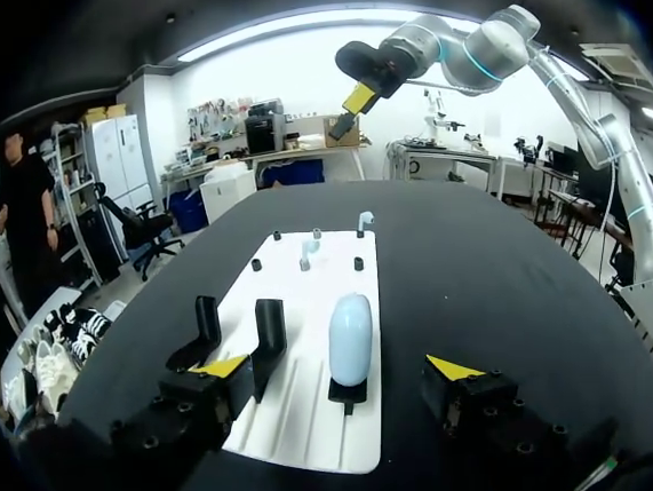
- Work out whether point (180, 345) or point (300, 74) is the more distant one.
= point (300, 74)
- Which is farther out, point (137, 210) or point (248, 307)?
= point (137, 210)
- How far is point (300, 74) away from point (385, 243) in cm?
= 316.1
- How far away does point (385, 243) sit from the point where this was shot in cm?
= 33.0
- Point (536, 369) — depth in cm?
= 11.9
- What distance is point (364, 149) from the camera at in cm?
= 283.6
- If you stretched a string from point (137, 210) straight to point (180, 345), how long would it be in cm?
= 280.4
